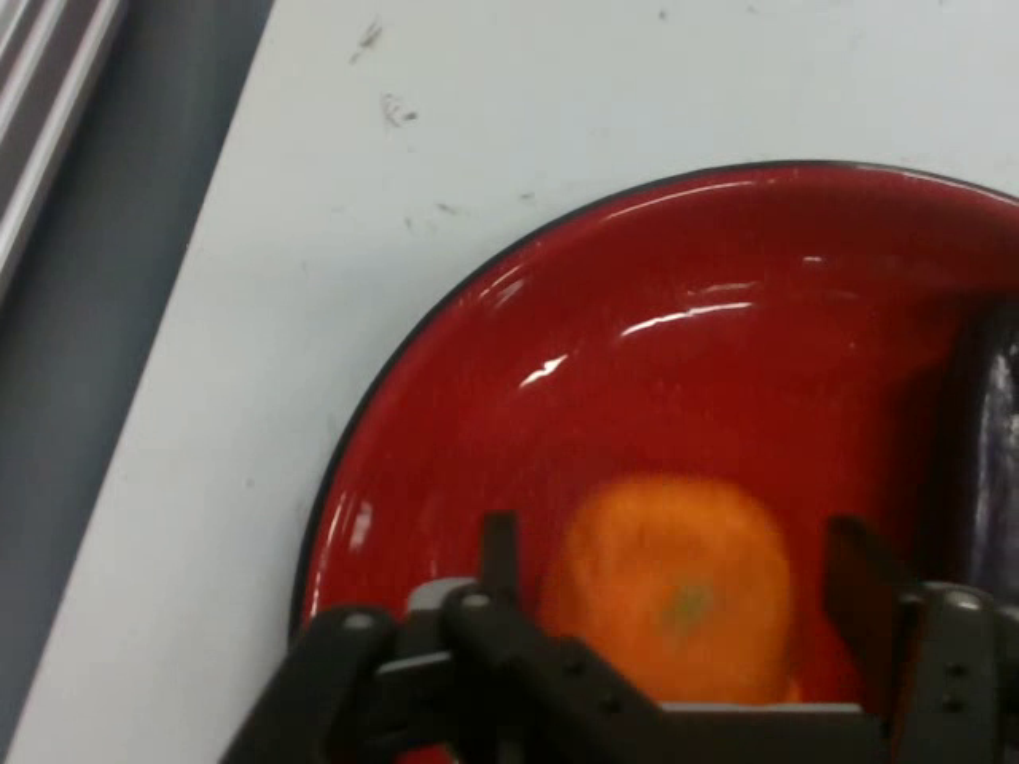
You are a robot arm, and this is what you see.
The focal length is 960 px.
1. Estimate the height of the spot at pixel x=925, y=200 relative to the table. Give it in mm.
33
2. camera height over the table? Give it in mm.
254
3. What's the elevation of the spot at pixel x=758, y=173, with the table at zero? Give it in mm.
36
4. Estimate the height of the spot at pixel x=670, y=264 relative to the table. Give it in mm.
19
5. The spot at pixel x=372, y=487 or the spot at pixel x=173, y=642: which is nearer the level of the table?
spot at pixel x=173, y=642
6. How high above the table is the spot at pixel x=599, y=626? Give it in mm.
17
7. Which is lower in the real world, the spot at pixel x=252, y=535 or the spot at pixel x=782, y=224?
spot at pixel x=252, y=535
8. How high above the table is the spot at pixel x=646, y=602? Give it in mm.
18
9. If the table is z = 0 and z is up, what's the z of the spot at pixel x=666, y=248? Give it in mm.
24
